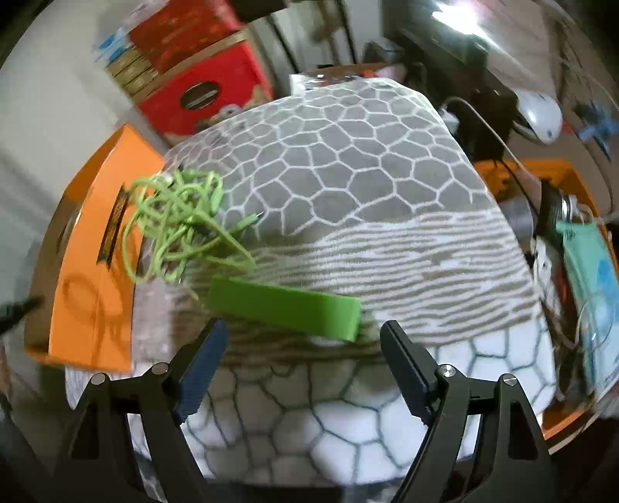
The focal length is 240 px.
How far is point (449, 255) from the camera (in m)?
0.14
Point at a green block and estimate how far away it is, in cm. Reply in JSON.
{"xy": [286, 308], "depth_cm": 13.2}
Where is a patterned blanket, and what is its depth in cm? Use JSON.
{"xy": [348, 174], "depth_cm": 18.7}
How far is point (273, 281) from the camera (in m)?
0.17
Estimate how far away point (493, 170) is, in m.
0.22
